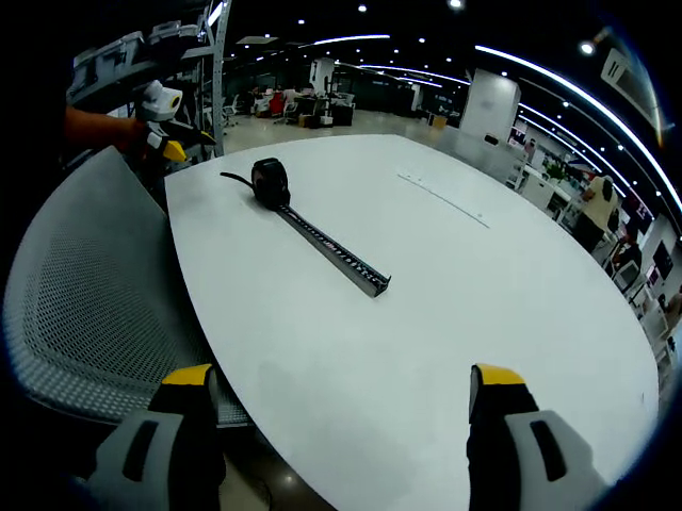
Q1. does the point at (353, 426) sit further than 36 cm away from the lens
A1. No.

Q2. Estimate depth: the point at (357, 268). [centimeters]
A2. 29.3 cm.

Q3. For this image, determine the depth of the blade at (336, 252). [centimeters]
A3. 31.3 cm.

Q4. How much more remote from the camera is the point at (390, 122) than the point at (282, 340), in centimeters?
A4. 476.5 cm.

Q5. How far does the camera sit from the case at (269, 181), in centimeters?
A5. 35.9 cm.

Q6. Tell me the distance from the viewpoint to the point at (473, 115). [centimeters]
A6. 426.8 cm.

